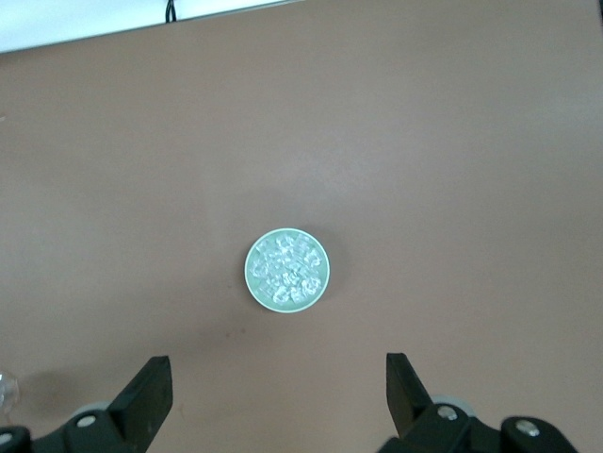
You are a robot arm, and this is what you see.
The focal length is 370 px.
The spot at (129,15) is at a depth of 59 centimeters.
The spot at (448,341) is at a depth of 66 centimeters.
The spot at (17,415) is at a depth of 61 centimeters.
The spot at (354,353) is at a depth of 65 centimeters.
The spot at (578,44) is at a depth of 65 centimeters.
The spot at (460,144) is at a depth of 64 centimeters.
